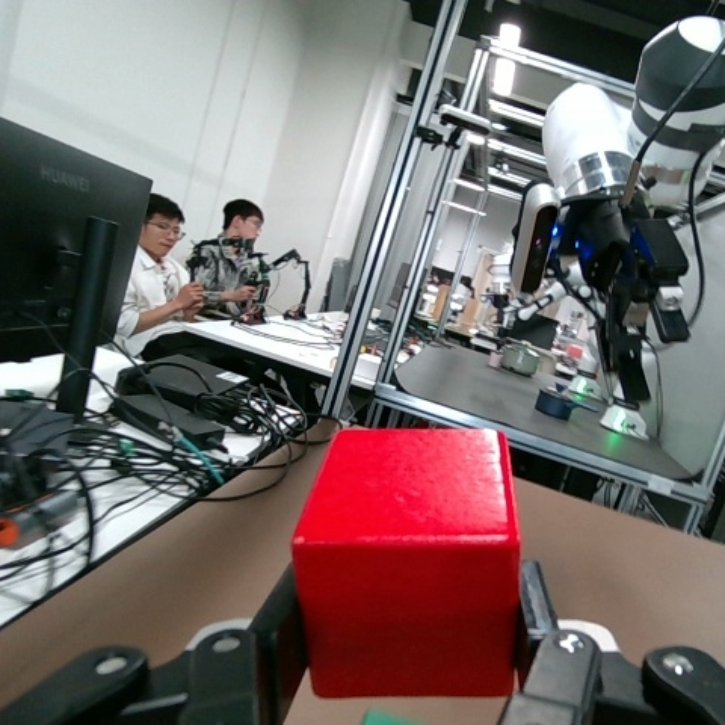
How wide should I open the fingers to get around the red block? Roughly is fine. Say it as you would aloud. Answer: five centimetres
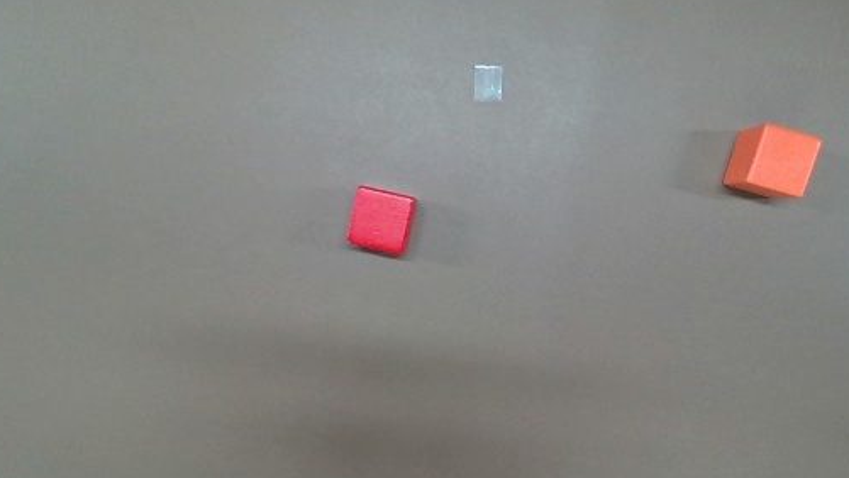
How wide should I open the fingers to get around the block near (x=773, y=160)? Roughly is fine. Say it as you would aloud. Answer: six centimetres
